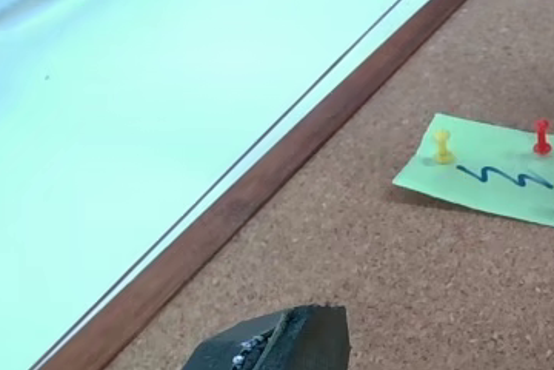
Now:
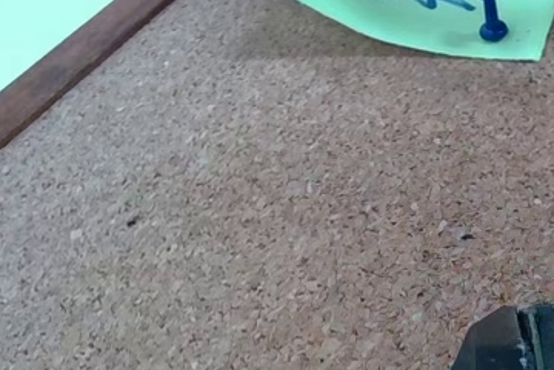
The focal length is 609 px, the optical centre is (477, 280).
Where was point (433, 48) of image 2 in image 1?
[526, 217]
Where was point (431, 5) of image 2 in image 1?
[522, 183]
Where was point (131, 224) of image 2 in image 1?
hidden
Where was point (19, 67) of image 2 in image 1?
[200, 193]
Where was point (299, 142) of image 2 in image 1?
[438, 281]
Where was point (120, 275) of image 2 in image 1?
out of view
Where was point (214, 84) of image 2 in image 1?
[365, 226]
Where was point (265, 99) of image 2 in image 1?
[407, 243]
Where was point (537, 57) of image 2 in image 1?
out of view
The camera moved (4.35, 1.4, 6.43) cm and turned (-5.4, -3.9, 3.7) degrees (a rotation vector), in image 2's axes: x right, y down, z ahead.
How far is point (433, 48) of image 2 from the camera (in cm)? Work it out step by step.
Same point in image 1: (526, 217)
Lens distortion: small
Without the rotation = (526, 217) rotated by (5.4, 3.9, -3.7) degrees = (563, 153)
Shift in x = 563 − 433 = 130 px
Pixels from centre = 563 − 477 = 86 px
Depth = (focal length × move right − pixels from centre × move ahead) / shift = (609 × 4.35 − 86 × 6.43) / 130 = (2649.15 − 552.98) / 130 = 2096.17 / 130 = 16.1 cm
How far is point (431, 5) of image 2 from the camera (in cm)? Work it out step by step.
Same point in image 1: (522, 183)
Lens distortion: small
Without the rotation = (522, 183) rotated by (5.4, 3.9, -3.7) degrees = (557, 118)
Shift in x = 557 − 431 = 126 px
Pixels from centre = 557 − 477 = 80 px
Depth = (focal length × move right − pixels from centre × move ahead) / shift = (609 × 4.35 − 80 × 6.43) / 126 = (2649.15 − 514.4) / 126 = 2134.75 / 126 = 16.9 cm
